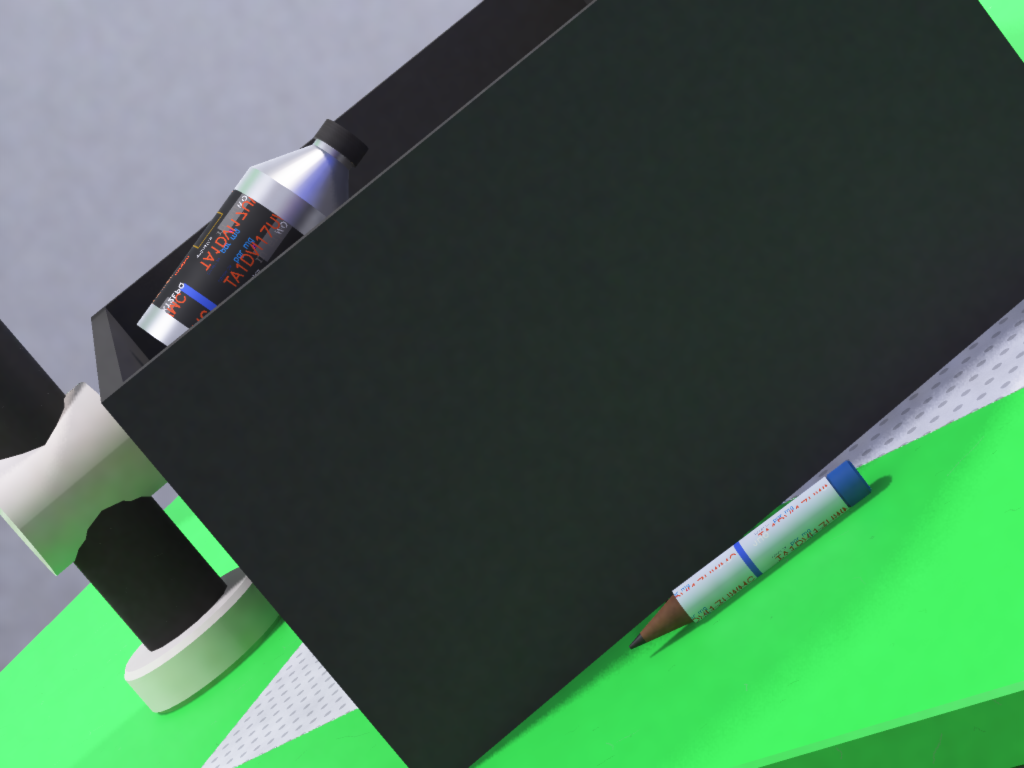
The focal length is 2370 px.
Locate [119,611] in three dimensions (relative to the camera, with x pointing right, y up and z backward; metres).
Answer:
(-0.249, -0.144, -1.506)

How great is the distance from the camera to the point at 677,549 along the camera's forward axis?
1025mm

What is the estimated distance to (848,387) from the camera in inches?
40.64

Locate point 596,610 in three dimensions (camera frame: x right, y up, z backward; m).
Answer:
(0.036, -0.097, -1.020)

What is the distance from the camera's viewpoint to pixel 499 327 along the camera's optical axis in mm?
1002

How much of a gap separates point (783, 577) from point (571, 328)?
0.468 ft

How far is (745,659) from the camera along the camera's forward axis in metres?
0.904

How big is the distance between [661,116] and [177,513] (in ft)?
4.152

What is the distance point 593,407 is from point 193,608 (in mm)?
555

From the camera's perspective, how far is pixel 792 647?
0.882 metres

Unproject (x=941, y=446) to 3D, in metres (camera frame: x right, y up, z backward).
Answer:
(0.173, -0.025, -0.957)

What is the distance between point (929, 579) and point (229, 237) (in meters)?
0.605

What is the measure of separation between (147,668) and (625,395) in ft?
1.886

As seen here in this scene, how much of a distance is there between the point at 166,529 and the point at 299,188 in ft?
0.901

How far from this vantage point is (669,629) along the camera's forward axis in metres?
0.973

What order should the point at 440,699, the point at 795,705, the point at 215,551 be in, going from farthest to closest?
1. the point at 215,551
2. the point at 440,699
3. the point at 795,705

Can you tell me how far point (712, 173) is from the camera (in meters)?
1.013

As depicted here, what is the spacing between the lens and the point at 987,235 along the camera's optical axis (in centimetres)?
103.8

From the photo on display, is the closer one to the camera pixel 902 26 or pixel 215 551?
pixel 902 26

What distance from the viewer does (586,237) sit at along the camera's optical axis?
1.005m

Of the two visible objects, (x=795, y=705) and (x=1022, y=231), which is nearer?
(x=795, y=705)

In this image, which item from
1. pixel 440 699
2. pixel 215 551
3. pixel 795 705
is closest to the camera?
pixel 795 705
